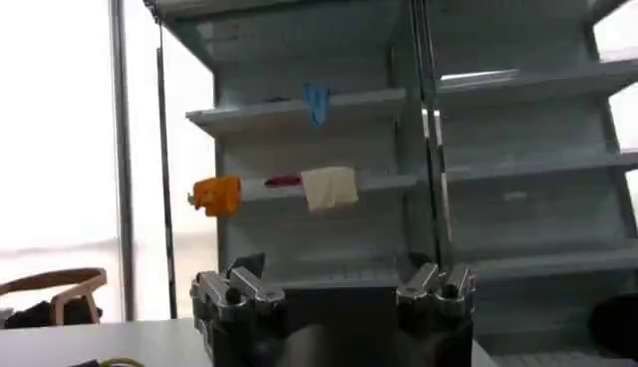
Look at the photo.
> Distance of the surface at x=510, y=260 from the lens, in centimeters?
128.5
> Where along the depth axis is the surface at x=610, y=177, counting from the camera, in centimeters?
146.4
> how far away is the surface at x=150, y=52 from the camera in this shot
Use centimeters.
199.1
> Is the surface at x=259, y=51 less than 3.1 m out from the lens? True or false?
True.
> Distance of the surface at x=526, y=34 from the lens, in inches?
61.7
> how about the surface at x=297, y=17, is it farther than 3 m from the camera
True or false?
False.
